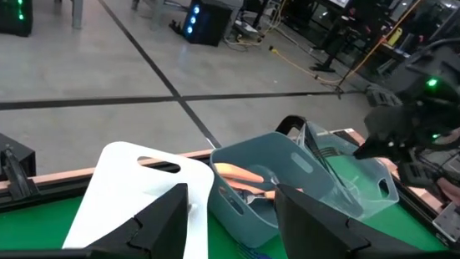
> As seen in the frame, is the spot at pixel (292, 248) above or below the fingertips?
below
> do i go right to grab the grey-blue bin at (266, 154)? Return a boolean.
true
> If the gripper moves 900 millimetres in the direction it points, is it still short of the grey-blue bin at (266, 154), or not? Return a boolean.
false
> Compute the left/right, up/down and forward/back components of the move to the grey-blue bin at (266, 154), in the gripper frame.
97 millimetres right; 123 millimetres down; 368 millimetres forward
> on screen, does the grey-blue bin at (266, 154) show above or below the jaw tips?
above
